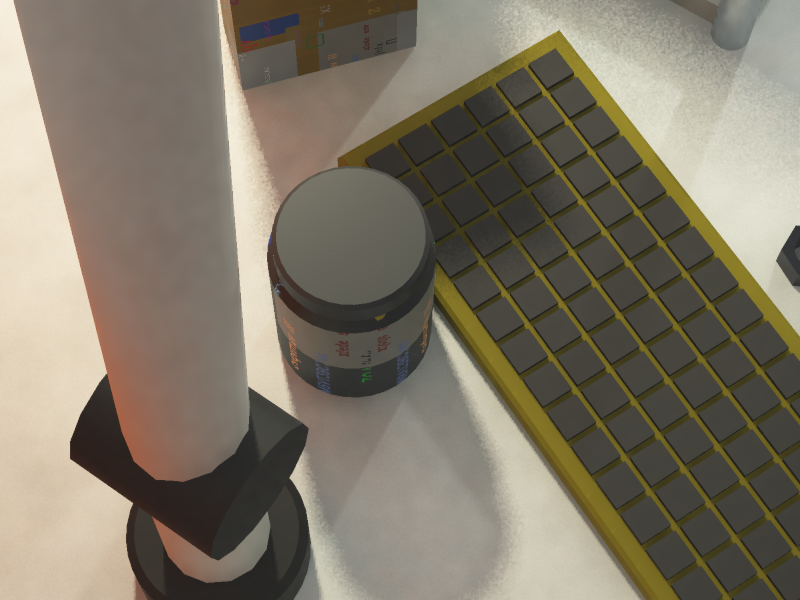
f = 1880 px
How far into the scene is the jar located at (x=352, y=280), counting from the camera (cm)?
77.7 cm
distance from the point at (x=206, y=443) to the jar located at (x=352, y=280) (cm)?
15.6 cm
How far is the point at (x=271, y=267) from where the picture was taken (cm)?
79.9 cm
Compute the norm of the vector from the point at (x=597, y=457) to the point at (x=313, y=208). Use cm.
17.4 cm
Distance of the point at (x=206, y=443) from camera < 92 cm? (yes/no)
yes
